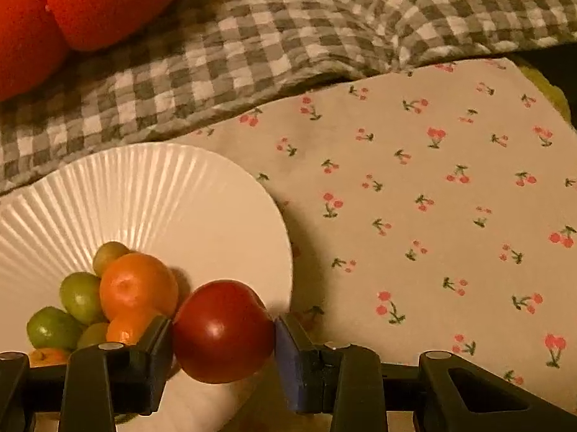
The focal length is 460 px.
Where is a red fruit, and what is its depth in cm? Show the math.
Pixel: (221, 330)
Edge pixels: (199, 287), (242, 379)
Size in the image = sqrt((242 - 199)^2 + (379 - 287)^2) = 102 px
True size: about 3.1 cm
Distance from the camera = focal length * true size / size in the image = 460 * 3.1 / 102 = 14.0 cm
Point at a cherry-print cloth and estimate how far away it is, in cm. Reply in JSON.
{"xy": [448, 212], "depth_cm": 24.5}
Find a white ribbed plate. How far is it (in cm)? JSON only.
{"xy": [180, 204], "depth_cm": 27.1}
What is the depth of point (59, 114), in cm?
35.6
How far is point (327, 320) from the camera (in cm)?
22.4
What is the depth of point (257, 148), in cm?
31.1
